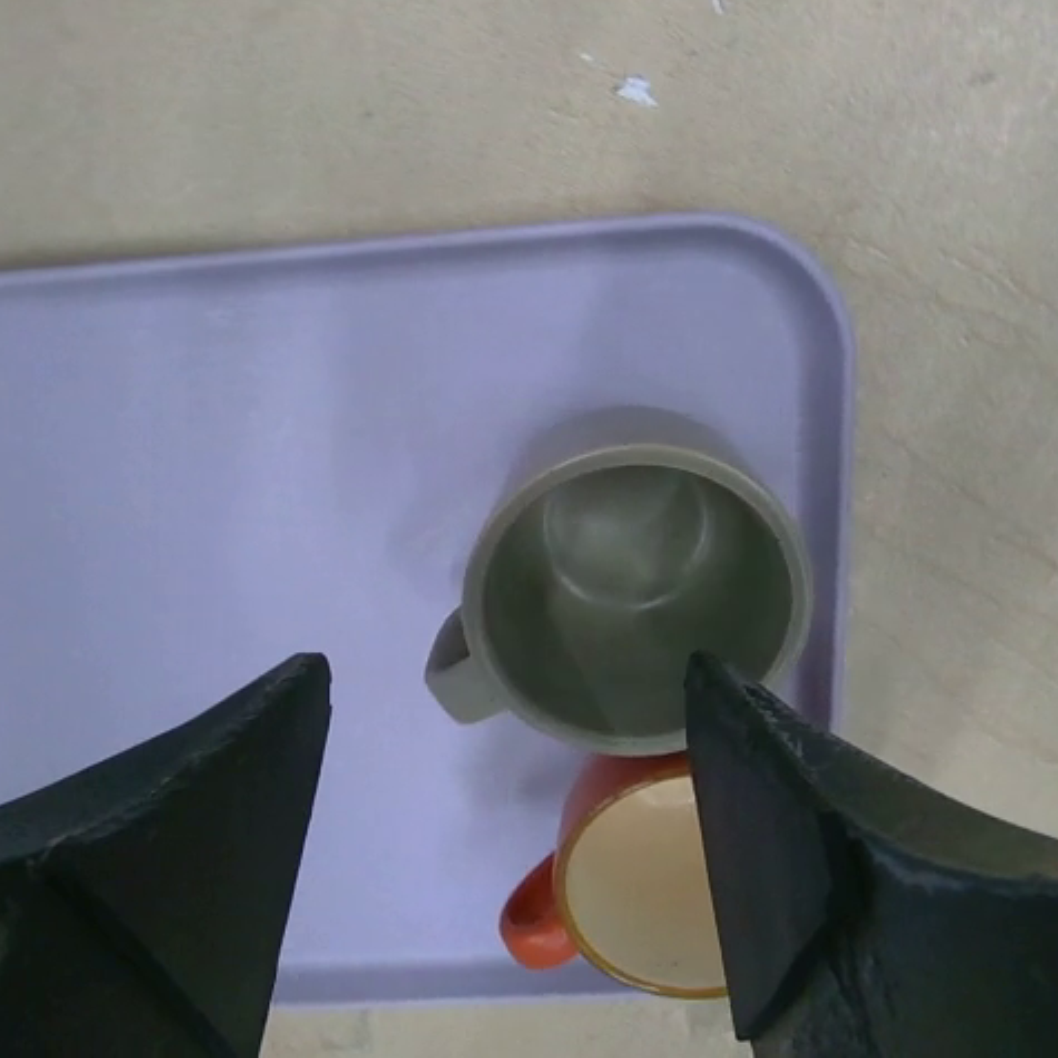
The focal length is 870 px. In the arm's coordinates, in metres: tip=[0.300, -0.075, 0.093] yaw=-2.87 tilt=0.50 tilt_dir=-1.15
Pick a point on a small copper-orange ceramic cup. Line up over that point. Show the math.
Small copper-orange ceramic cup: pixel (620, 896)
Going straight down, the gripper lands at: (535, 562)
Gap right in the picture: about 0.021 m
Gap up in the picture: about -0.069 m
Picture right, in the arm's axes = (cos(yaw), sin(yaw)) = (cos(-2.87), sin(-2.87)) = (-0.963, -0.268)
Picture up, in the arm's axes = (-sin(yaw), cos(yaw)) = (0.268, -0.963)
Move = gap right * picture right + gap up * picture up = 0.021 * (-0.963, -0.268) + (-0.069) * (0.268, -0.963) = (-0.039, 0.061) m
New position = tip + move = (0.300, -0.075) + (-0.039, 0.061) = (0.261, -0.014) m
Distance to move = sqrt((-0.039)^2 + 0.061^2) = 0.072 m
Lined up before the move (within 0.02 m)? 0.072 >= 0.02, so no
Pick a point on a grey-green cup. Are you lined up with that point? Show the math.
Grey-green cup: pixel (635, 551)
Going straight down, the gripper lands at: (535, 562)
Gap right in the picture: about 0.023 m
Gap up in the picture: about -0.003 m
Picture right, in the arm's axes = (cos(yaw), sin(yaw)) = (cos(-2.87), sin(-2.87)) = (-0.963, -0.268)
Picture up, in the arm's axes = (-sin(yaw), cos(yaw)) = (0.268, -0.963)
Move = gap right * picture right + gap up * picture up = 0.023 * (-0.963, -0.268) + (-0.003) * (0.268, -0.963) = (-0.023, -0.003) m
New position = tip + move = (0.300, -0.075) + (-0.023, -0.003) = (0.277, -0.078) m
Distance to move = sqrt((-0.023)^2 + (-0.003)^2) = 0.023 m
Lined up (within 0.02 m)? 0.023 >= 0.02, so no
